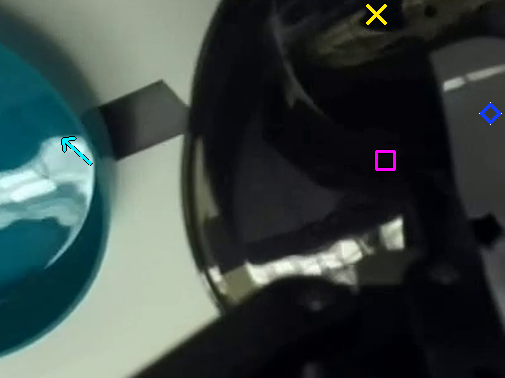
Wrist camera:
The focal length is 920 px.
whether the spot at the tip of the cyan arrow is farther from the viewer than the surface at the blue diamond yes
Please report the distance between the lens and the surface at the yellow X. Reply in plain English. The surface at the yellow X sits 17.3 centimeters from the camera.
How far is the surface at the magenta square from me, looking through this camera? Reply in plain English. The camera sees the surface at the magenta square at a depth of 17.8 centimeters.
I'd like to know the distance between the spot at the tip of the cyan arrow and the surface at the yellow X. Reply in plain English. From the spot at the tip of the cyan arrow to the surface at the yellow X it is 12.7 centimeters.
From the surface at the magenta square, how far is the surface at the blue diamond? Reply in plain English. The surface at the blue diamond lies at a distance from the surface at the magenta square of about 2.6 centimeters.
